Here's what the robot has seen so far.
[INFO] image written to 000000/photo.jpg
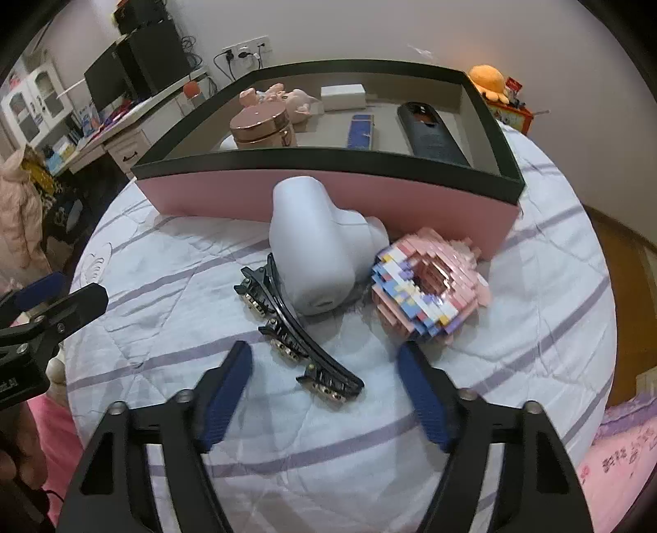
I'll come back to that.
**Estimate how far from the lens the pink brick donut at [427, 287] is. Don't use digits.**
Four inches.

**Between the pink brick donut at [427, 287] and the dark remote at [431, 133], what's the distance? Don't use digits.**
Six inches.

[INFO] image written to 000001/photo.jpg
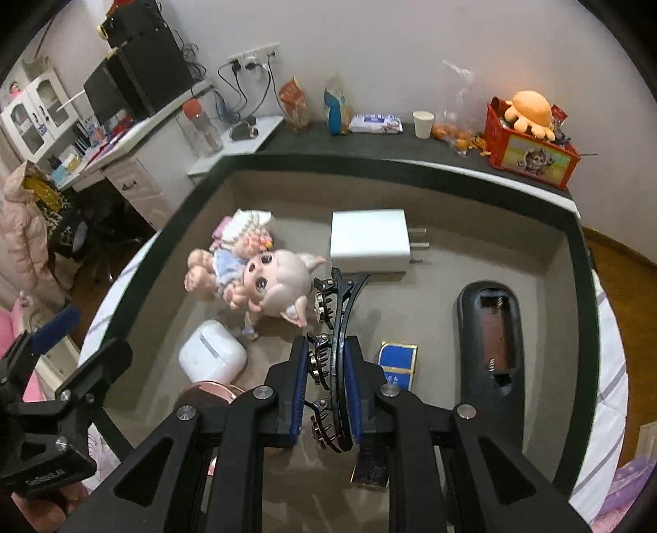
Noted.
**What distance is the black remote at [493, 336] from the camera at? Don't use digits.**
Five inches.

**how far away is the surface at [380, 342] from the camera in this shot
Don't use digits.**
Six inches.

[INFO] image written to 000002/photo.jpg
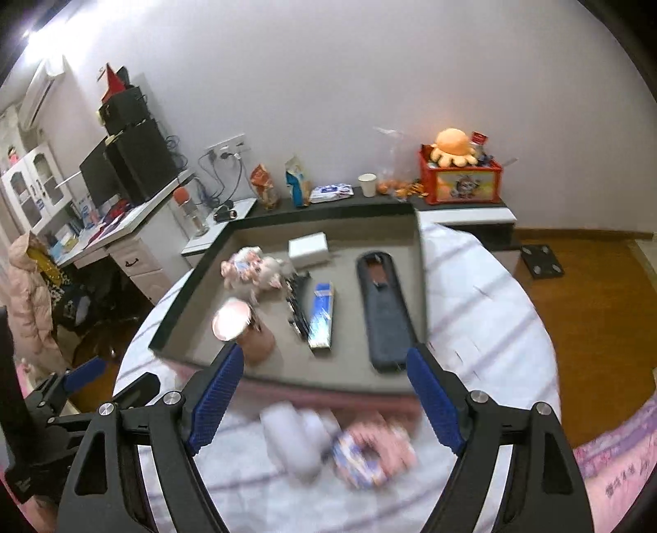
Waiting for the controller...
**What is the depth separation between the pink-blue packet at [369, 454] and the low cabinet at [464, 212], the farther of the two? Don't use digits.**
Twenty-seven inches.

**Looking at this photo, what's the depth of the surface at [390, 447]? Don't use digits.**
Six inches.

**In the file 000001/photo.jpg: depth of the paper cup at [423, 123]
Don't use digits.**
Twenty-seven inches.

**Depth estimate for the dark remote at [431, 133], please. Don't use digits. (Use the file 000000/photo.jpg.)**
Seven inches.

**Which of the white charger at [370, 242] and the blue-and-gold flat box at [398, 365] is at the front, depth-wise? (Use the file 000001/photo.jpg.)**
The blue-and-gold flat box.

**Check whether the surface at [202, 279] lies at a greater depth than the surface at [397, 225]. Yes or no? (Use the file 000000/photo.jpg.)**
Yes.

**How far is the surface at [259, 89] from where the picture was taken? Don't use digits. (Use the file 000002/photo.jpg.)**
Thirty-three inches.

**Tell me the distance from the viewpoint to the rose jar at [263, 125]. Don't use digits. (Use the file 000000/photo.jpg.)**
Six inches.

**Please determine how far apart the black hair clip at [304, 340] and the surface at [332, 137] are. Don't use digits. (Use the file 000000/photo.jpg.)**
Seven inches.

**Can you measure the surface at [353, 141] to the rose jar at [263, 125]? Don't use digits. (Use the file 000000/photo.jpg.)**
Three inches.

